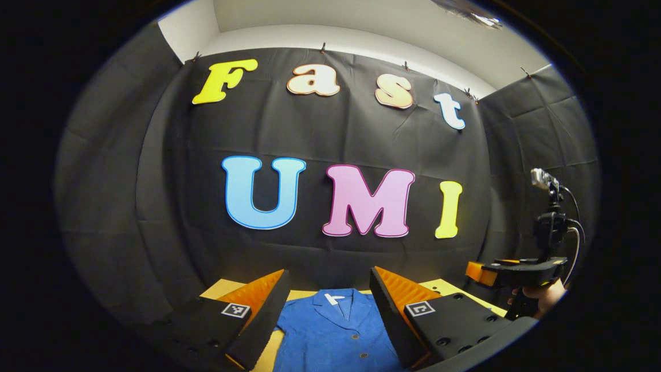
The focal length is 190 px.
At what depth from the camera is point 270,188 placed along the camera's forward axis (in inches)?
26.34

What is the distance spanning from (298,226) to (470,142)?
986 mm

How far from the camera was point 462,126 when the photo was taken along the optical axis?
764 millimetres

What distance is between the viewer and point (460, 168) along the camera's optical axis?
2.392 ft

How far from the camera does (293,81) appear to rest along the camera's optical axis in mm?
669

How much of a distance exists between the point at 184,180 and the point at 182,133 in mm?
269

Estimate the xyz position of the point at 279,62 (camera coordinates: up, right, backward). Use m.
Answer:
(0.670, -0.236, -0.658)

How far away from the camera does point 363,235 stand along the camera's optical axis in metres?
0.694

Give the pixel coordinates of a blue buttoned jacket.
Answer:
(334, 340)

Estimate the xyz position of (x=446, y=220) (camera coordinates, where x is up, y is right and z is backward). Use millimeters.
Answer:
(-179, 545, -716)

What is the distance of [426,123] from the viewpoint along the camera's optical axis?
2.360 feet

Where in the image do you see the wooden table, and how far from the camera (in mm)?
(222, 290), 550 mm

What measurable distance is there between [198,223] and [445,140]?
1.225m

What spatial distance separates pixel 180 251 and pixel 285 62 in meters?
1.140

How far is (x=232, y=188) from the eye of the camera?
2.132ft

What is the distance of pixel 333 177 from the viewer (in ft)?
2.202
